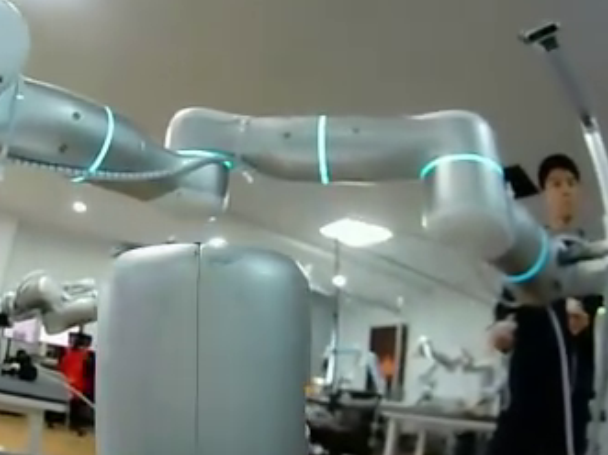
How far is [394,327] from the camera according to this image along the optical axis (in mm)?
4813

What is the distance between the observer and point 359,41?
6.738ft

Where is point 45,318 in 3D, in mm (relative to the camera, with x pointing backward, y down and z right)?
(-1181, 314, -951)

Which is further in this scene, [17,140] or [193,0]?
[193,0]

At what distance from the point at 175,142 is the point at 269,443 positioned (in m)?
0.532

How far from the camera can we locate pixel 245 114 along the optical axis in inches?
106.43

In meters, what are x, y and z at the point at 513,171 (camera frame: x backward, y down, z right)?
(-2.957, -0.540, 1.797)

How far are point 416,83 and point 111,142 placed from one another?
7.551 ft

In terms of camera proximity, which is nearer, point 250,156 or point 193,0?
point 250,156

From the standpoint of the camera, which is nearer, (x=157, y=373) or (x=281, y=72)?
(x=157, y=373)

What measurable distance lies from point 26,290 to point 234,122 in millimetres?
1098

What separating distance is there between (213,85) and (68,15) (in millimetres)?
1040

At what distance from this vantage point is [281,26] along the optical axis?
1975 mm

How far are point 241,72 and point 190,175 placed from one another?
2.024 metres

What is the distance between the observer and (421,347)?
3.599 m

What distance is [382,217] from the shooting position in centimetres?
406.4

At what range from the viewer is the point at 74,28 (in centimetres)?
179.7

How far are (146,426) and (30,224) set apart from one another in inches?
199.69

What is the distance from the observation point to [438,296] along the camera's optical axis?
4.506 meters

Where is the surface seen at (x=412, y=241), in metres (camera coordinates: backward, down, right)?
(-4.486, 0.123, 1.284)

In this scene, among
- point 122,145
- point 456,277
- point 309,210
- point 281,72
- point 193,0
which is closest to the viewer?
point 122,145

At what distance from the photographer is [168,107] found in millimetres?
2595

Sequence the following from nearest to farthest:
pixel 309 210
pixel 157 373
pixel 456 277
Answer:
pixel 157 373 → pixel 309 210 → pixel 456 277
